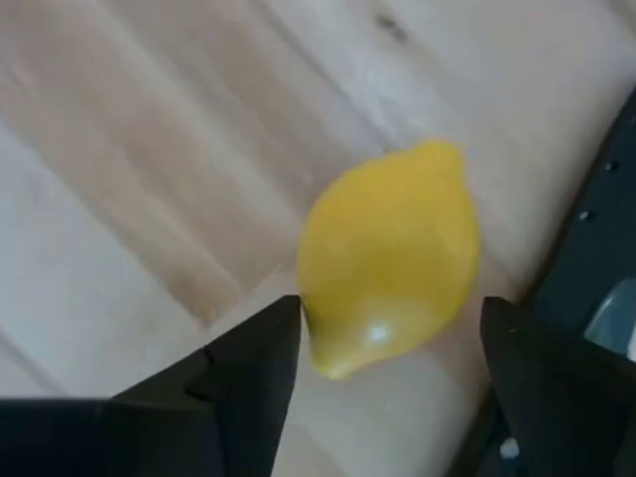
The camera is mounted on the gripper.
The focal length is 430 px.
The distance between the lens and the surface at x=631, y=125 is 11.7cm.
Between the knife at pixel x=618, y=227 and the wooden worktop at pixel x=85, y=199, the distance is 15.7cm.
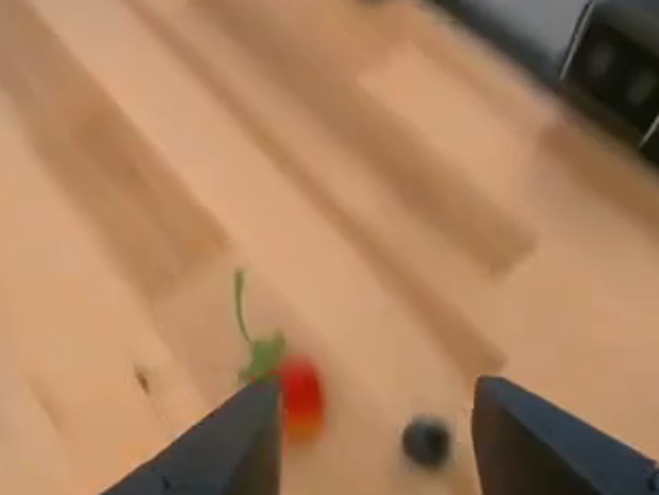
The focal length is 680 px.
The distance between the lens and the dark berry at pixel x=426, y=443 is 21.0cm.
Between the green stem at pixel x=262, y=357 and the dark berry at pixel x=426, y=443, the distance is 6.5cm.
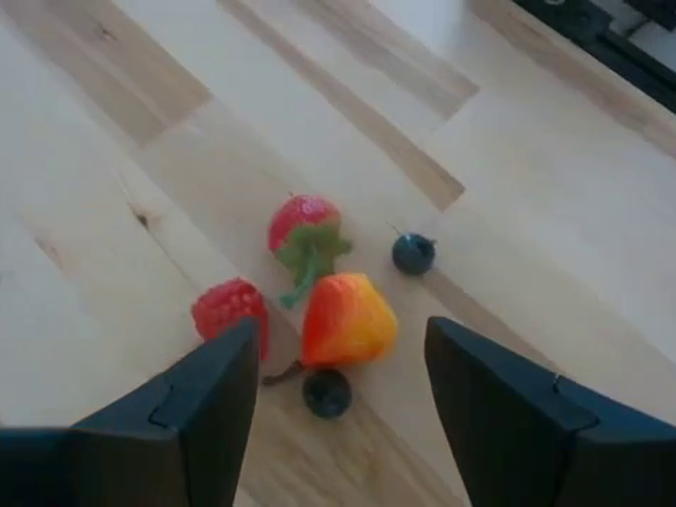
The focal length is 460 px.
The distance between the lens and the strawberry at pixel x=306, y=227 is 14.6cm.
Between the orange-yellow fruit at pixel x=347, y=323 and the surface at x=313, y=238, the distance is 3.2cm.
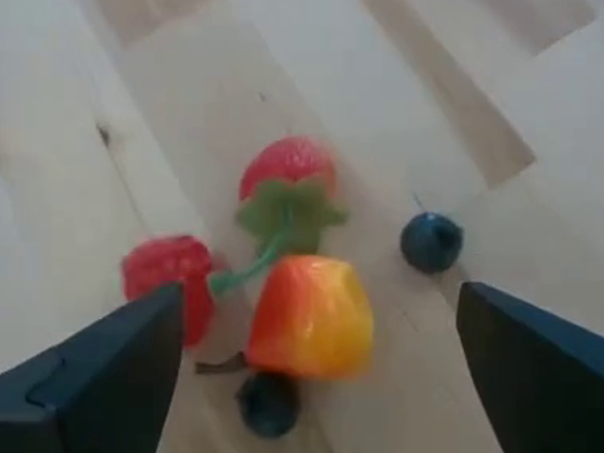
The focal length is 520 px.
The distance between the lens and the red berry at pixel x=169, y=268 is 12.1cm.
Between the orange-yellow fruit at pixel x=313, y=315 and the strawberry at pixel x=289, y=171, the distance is 3.7cm.
